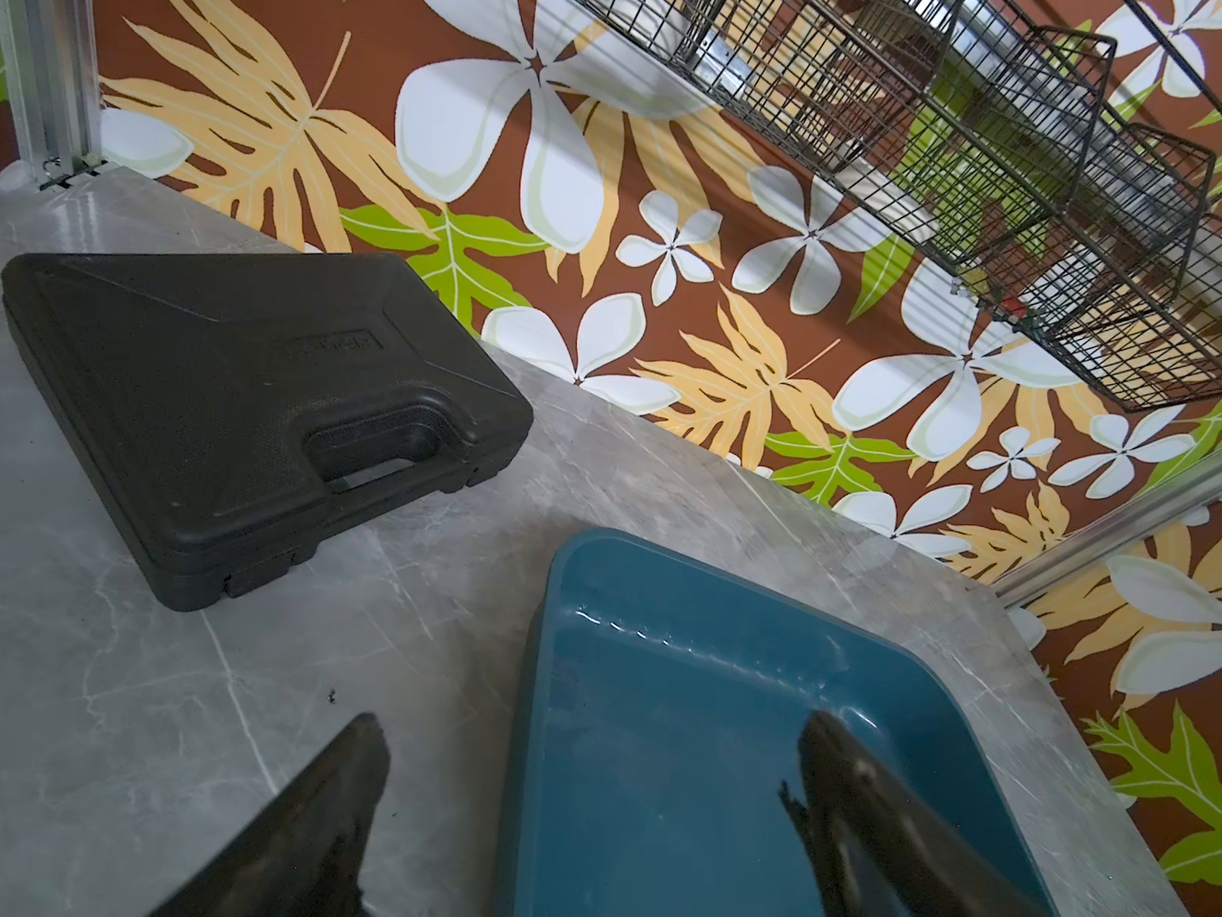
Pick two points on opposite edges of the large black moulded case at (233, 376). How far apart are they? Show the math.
True span ≈ 22.8 cm
Endpoints: (75, 451), (425, 286)
Apparent span = √((425 - 75)² + (451 - 286)²) = 387 px
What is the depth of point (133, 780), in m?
0.21
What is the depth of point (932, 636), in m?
0.58
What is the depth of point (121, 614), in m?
0.24
